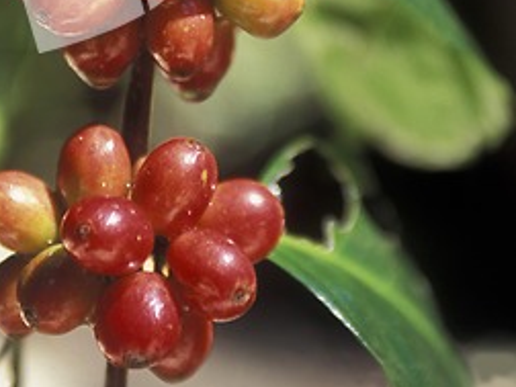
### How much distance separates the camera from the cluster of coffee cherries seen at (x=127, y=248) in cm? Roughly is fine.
32

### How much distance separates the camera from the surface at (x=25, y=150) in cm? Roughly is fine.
41

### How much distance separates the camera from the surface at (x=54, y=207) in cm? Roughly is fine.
34

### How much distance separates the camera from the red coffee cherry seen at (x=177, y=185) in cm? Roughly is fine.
33

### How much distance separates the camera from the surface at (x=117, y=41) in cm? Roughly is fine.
33

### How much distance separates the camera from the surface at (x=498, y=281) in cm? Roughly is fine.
45

